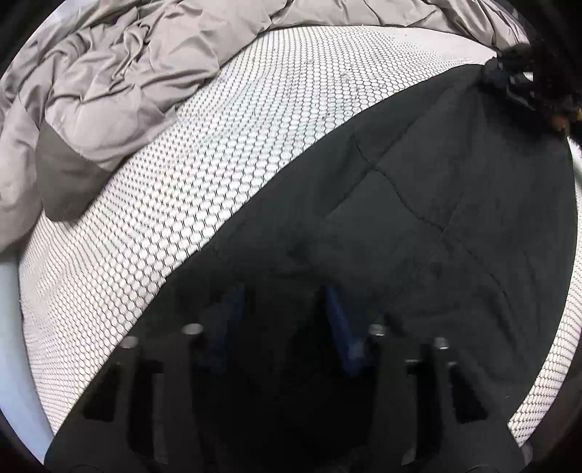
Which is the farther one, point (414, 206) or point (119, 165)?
point (119, 165)

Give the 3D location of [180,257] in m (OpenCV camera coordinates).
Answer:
(-0.077, 0.017, 0.151)

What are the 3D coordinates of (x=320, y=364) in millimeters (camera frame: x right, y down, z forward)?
(19, 72, 108)

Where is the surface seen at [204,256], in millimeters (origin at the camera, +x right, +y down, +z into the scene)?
(-54, 15, 144)

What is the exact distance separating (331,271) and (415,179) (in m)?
0.095

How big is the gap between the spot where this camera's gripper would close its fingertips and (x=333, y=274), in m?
0.031

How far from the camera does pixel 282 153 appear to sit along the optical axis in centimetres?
17.6

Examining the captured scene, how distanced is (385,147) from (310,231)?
93 millimetres

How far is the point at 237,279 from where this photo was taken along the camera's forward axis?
0.133 metres

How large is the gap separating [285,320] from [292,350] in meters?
0.019

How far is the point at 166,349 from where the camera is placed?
6.6 centimetres

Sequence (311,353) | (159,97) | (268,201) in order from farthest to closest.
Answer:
(159,97) → (268,201) → (311,353)

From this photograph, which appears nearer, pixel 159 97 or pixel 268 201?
pixel 268 201

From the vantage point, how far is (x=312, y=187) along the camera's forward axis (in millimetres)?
152

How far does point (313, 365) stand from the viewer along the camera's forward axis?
10.8cm

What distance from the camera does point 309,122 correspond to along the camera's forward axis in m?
0.188

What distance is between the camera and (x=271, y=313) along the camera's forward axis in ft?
0.404

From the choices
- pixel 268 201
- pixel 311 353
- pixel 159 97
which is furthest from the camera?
pixel 159 97

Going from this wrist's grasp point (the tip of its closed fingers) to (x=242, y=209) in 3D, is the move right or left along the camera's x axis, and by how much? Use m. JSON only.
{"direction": "left", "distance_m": 0.030}

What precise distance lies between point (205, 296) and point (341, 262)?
88 millimetres

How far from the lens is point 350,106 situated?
191 mm

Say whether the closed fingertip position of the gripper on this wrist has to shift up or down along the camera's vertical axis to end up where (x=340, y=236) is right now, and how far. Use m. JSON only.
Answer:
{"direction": "up", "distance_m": 0.033}

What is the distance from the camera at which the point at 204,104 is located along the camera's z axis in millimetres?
220

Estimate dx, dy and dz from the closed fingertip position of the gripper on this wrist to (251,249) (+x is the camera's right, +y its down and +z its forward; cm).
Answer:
(-2.2, -2.5, 1.1)

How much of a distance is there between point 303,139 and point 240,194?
0.235 feet

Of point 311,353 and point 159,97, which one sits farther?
point 159,97

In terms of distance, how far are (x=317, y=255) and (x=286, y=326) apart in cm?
4.7
